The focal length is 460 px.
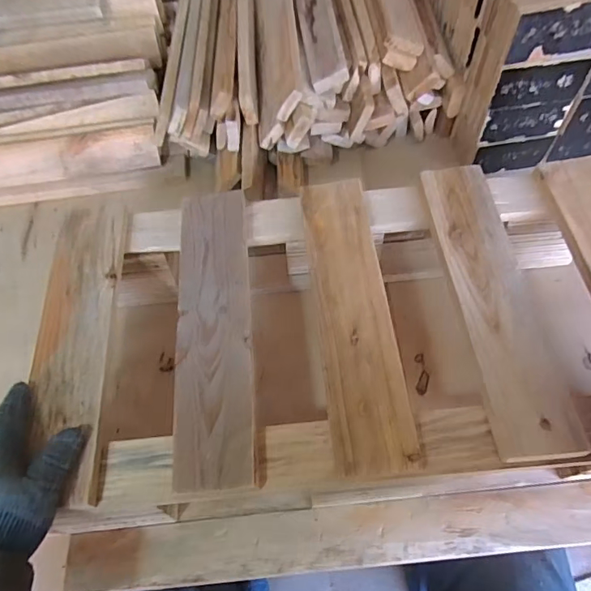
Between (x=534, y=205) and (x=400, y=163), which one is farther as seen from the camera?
(x=400, y=163)

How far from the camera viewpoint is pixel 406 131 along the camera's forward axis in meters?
0.812

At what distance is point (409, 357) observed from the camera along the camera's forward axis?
594 mm

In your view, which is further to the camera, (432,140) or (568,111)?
(432,140)

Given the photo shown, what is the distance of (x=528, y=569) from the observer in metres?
0.498

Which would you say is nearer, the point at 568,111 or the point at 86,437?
the point at 86,437

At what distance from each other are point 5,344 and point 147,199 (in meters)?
0.314

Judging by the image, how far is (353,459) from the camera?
0.391 metres

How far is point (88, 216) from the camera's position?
57.2 cm

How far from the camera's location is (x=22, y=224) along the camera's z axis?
2.497ft

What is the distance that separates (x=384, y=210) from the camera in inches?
22.82

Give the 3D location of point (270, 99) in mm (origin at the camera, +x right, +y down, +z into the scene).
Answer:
(-38, -284, 729)

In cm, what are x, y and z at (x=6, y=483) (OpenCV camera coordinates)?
(-22.4, 14.7, 34.1)

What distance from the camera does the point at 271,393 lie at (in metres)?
0.578

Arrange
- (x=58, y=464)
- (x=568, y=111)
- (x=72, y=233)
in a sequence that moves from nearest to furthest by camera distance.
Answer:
(x=58, y=464), (x=72, y=233), (x=568, y=111)

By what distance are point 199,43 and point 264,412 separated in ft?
1.907

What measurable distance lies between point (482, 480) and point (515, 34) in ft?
1.672

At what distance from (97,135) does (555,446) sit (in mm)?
764

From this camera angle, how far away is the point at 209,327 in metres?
0.470

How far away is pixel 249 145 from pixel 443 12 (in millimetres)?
369

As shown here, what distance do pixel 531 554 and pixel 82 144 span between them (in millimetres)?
857

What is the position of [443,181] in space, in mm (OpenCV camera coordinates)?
(174, -131, 573)

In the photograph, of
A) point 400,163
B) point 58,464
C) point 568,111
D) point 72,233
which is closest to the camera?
point 58,464
